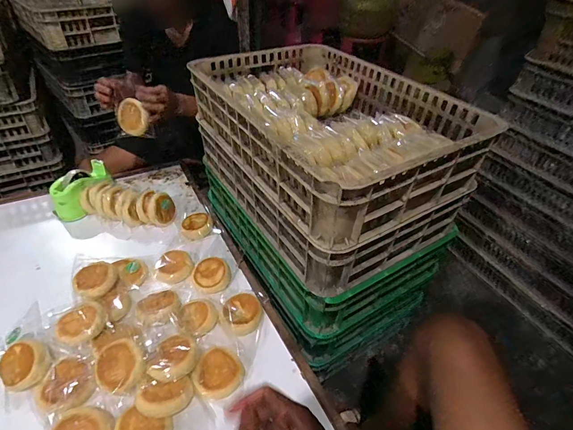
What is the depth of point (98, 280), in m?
0.776
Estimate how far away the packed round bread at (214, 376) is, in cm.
65.6
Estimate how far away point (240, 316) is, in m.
0.751
